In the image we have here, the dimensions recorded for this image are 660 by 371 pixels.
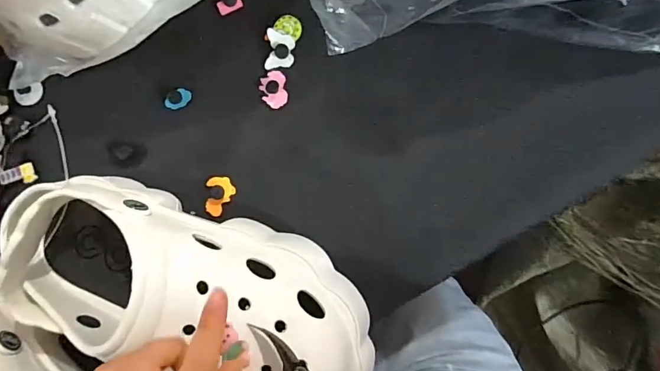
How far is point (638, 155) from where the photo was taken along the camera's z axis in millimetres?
314

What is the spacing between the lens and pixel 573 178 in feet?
1.06

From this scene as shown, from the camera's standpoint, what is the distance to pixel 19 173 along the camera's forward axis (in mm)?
365

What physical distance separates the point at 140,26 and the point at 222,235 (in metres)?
0.17

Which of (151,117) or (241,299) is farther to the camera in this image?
(151,117)

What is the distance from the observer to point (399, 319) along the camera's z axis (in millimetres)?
512

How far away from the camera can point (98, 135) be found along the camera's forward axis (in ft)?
1.17

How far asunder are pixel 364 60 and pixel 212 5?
0.14 metres

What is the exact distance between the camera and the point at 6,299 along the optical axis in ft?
0.87

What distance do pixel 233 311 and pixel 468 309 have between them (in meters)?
0.36

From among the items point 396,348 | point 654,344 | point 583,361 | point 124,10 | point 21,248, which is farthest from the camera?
point 583,361

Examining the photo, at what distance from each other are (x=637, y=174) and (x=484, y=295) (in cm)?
27.0

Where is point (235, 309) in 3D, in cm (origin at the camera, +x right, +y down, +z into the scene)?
(-5.9, 7.7, 26.1)

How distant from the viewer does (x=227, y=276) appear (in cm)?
27.0

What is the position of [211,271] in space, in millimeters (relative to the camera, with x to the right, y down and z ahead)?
(-76, 55, 268)

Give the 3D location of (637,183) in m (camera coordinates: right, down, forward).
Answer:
(0.381, -0.003, 0.527)

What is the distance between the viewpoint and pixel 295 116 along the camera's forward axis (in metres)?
0.35

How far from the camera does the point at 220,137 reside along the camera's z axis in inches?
13.99

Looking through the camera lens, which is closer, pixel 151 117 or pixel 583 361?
pixel 151 117

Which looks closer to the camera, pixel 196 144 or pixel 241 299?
pixel 241 299

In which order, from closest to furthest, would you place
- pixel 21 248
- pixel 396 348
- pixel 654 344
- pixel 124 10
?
pixel 21 248 → pixel 124 10 → pixel 396 348 → pixel 654 344

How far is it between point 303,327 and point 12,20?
12.17 inches

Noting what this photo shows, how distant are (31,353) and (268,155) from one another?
0.22m
